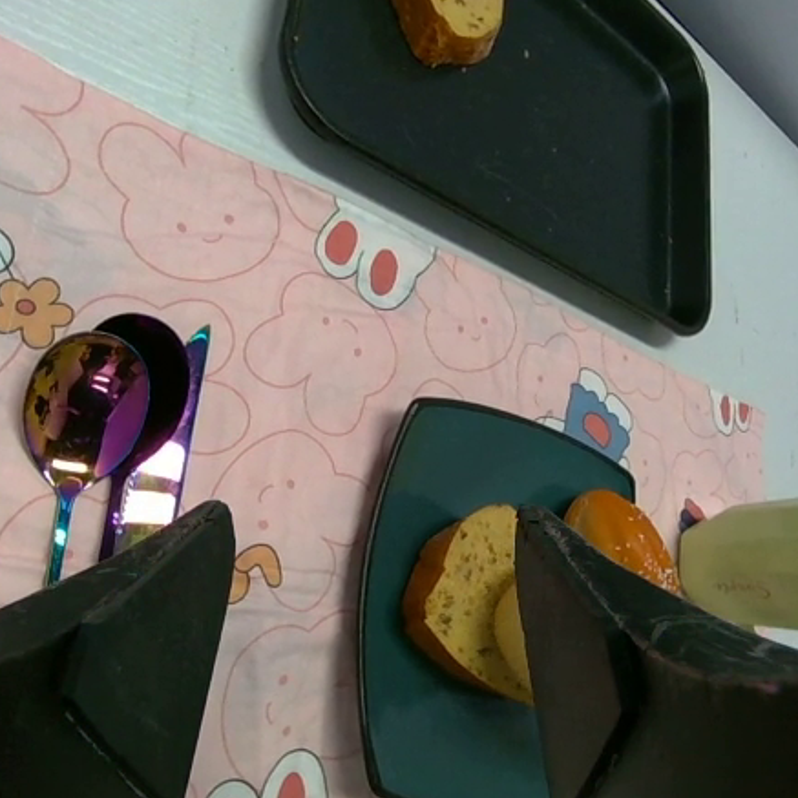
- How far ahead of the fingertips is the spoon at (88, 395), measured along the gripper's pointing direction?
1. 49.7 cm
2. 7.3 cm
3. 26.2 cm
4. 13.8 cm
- 2. 7.3 cm
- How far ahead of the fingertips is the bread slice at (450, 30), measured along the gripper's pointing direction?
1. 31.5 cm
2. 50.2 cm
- 1. 31.5 cm
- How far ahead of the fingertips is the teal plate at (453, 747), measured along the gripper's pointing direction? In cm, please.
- 1.2 cm.
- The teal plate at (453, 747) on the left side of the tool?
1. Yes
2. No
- 2. No
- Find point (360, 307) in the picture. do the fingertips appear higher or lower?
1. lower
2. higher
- 1. lower
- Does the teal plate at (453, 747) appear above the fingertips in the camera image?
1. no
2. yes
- 1. no
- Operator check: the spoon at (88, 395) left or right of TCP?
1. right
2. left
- 2. left
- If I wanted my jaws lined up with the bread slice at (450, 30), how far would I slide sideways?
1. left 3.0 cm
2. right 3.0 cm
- 2. right 3.0 cm
